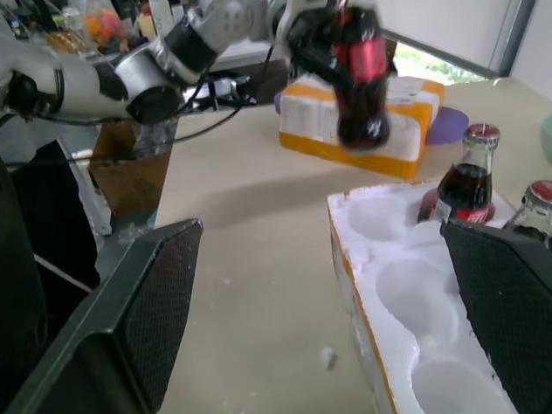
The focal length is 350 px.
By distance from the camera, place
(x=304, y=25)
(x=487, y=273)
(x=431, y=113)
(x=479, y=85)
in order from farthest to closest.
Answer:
(x=479, y=85) → (x=431, y=113) → (x=304, y=25) → (x=487, y=273)

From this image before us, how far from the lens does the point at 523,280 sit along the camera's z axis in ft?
0.223

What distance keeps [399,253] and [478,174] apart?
0.099 meters

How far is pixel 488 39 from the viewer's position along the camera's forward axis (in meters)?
0.868

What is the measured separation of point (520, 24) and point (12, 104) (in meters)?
0.974

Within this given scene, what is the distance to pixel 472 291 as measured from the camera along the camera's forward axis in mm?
85

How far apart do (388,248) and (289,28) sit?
8.99 inches

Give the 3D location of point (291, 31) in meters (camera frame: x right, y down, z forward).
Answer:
(0.014, -0.166, 0.326)

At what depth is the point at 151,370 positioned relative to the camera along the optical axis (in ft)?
0.212

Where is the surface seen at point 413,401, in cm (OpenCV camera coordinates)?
(8.7, 12.3, 21.7)

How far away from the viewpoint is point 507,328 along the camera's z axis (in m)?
0.072

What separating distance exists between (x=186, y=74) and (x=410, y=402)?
38.1 centimetres

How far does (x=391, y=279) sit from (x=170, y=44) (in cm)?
33.9

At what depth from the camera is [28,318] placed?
0.338 m

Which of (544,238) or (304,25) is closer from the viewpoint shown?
(544,238)

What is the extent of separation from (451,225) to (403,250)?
23.1 cm

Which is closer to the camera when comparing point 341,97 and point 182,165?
point 341,97

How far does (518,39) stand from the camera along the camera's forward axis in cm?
79.5

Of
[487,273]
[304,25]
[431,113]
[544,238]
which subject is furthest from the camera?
[431,113]

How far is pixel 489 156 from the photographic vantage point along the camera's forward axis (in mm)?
300

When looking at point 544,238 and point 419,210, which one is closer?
point 544,238

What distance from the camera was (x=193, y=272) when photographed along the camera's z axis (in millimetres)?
89

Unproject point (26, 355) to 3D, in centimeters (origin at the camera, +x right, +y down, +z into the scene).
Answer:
(-25.0, 15.0, 33.8)
